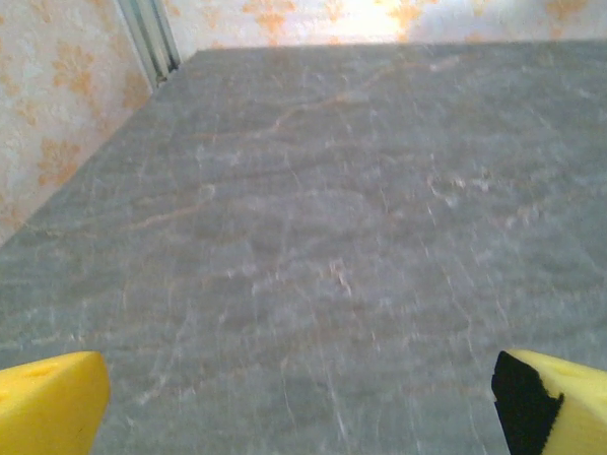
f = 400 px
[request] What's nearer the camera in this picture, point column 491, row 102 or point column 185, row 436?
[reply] point column 185, row 436
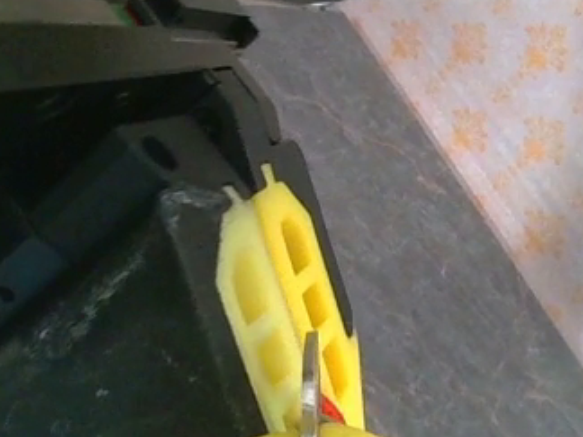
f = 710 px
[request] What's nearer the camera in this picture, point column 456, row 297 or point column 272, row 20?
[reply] point column 456, row 297
